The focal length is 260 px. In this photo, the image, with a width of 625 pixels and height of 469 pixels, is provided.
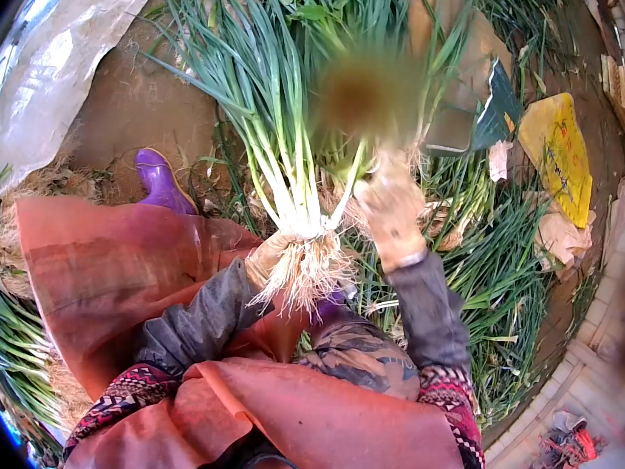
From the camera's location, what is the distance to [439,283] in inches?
11.81

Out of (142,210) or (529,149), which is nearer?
(142,210)

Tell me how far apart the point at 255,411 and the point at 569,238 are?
123.0 cm

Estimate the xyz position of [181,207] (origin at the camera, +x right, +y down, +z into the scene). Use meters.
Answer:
(-0.302, -0.056, 0.543)

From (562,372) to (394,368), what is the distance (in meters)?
2.45

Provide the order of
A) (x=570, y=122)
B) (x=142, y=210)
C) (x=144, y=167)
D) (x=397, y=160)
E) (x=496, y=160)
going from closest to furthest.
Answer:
1. (x=397, y=160)
2. (x=142, y=210)
3. (x=496, y=160)
4. (x=144, y=167)
5. (x=570, y=122)

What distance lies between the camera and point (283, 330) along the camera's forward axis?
0.46 m

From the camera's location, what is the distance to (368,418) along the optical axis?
0.18 metres

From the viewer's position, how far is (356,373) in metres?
0.26

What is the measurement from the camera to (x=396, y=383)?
23.8cm

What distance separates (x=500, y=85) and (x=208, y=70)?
0.73 metres

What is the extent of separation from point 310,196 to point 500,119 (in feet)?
1.56

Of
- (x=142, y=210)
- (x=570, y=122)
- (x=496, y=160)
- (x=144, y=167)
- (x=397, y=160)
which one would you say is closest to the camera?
(x=397, y=160)

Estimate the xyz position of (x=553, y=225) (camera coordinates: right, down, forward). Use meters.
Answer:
(0.984, -0.021, 0.734)

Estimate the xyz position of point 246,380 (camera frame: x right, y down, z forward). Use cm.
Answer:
(-7.4, 15.4, 23.9)

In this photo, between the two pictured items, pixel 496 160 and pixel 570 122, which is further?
pixel 570 122

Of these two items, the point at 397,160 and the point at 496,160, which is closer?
the point at 397,160

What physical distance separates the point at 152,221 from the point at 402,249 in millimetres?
430

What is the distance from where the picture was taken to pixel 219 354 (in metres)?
0.34

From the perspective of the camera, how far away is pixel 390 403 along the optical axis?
193 mm

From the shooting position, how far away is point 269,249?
363 millimetres

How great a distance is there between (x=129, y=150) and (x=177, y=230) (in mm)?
337

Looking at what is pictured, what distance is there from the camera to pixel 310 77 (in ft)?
1.54
